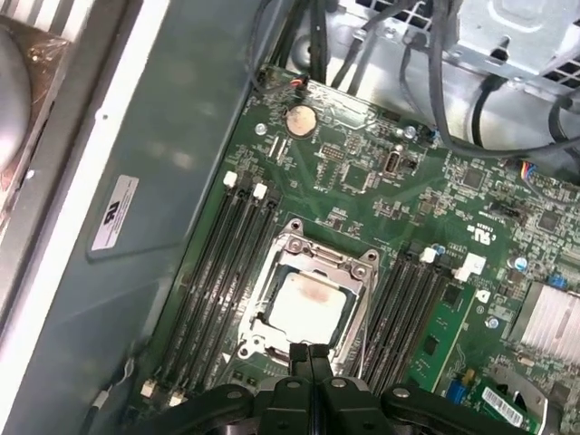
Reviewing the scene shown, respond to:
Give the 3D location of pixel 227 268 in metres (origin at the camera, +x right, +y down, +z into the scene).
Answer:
(-0.040, 0.032, 0.242)

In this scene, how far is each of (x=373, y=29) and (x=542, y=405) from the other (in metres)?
0.251

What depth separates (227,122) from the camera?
234mm

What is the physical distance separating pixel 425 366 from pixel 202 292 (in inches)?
5.94

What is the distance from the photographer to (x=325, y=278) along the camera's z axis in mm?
239

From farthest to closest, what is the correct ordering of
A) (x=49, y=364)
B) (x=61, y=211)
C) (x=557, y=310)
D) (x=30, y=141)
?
(x=30, y=141)
(x=557, y=310)
(x=49, y=364)
(x=61, y=211)

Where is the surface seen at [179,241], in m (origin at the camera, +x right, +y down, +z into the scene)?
(-0.069, 0.013, 0.230)

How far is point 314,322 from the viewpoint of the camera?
0.237 m

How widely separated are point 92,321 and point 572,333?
28.2 centimetres

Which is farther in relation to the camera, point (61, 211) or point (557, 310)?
point (557, 310)

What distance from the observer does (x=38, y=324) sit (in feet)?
0.324

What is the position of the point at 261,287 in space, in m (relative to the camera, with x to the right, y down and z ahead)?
(-0.018, 0.045, 0.244)

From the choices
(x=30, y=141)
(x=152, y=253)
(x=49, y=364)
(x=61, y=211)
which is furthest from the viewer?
(x=30, y=141)

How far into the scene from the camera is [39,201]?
97 millimetres

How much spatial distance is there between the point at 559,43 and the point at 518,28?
1.9 centimetres

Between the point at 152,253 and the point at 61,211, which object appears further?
the point at 152,253

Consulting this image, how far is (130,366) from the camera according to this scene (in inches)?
9.04

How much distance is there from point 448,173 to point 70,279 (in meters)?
0.225

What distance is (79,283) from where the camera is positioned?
0.429 feet

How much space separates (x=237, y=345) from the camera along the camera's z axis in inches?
9.56

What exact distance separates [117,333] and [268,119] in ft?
0.529

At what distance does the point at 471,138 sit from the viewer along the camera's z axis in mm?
255

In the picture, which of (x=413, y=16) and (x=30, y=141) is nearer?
(x=413, y=16)
